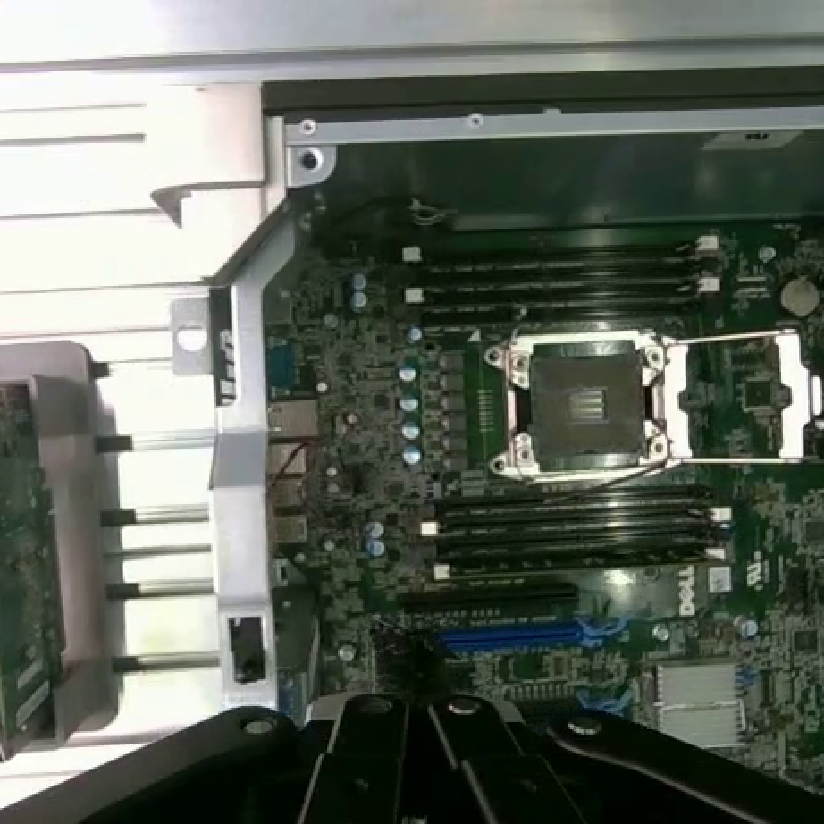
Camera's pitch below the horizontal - 86 degrees
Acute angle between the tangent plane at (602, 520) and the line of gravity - 88 degrees
